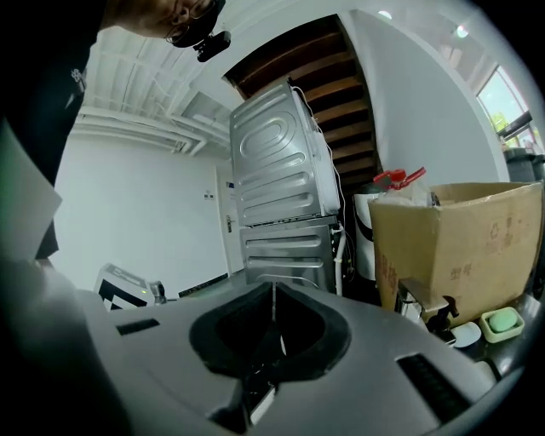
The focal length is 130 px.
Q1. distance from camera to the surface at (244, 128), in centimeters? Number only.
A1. 68.3

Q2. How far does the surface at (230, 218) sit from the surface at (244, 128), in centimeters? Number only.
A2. 196.5

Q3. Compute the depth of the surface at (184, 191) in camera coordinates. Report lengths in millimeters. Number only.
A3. 1766

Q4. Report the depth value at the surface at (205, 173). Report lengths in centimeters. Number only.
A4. 210.8

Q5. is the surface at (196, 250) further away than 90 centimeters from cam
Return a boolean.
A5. True

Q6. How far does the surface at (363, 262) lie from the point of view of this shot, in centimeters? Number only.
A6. 95.8

